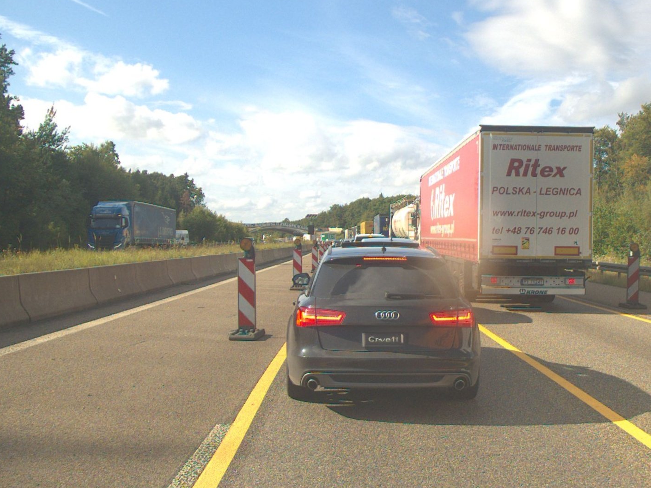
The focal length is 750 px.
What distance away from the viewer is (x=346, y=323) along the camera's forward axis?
21.4 ft

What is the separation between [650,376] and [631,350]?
81.1 inches

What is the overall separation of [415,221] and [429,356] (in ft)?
85.2

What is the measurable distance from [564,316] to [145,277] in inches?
467

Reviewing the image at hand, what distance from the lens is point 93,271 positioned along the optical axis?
17.5 m

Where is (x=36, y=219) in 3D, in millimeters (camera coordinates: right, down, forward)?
(-24363, -1953, 65033)

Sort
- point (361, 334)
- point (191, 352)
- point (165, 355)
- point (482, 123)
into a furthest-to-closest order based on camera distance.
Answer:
point (482, 123)
point (191, 352)
point (165, 355)
point (361, 334)

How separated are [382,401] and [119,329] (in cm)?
769

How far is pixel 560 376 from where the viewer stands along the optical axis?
846 centimetres

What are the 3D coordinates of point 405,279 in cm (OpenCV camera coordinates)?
(69, 30, 646)

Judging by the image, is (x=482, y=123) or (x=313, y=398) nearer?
(x=313, y=398)

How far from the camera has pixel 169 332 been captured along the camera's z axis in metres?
12.4

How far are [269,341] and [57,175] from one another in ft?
236

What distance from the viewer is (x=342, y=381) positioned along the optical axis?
20.9 ft

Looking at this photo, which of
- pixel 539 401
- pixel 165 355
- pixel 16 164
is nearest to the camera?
pixel 539 401

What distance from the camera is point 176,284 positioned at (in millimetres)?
24584

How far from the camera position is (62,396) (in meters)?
7.36

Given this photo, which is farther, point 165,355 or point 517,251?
point 517,251

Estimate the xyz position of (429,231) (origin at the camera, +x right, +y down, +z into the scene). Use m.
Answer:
(3.78, -0.42, 26.86)

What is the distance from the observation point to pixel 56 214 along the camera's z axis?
2557 inches

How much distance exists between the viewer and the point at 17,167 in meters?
61.4

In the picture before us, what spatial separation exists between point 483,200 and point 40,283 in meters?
9.03
